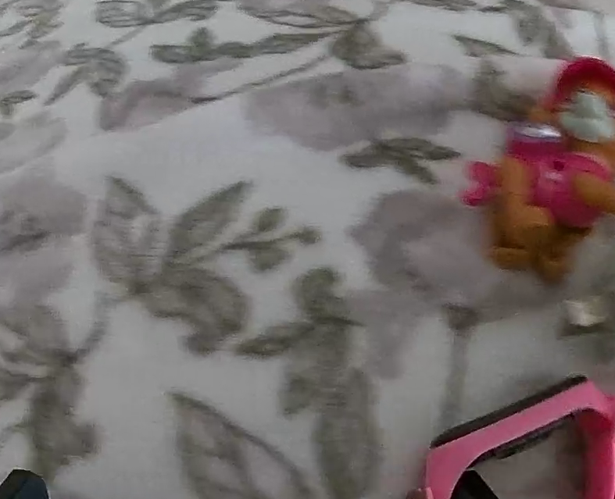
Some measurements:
Answer this for the image: the point at (308, 366) closer to the camera than the floral bedspread at (164, 272)? True or false?
True.

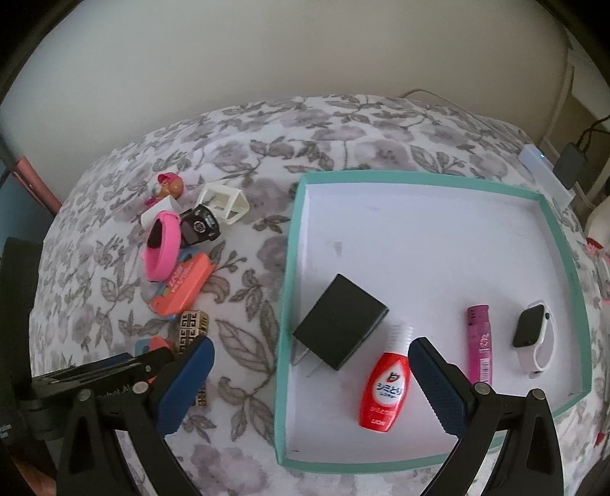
Answer this for the image: the teal tray at (290, 274) closer to the camera than the red bottle at (385, 393)? True or false?
False.

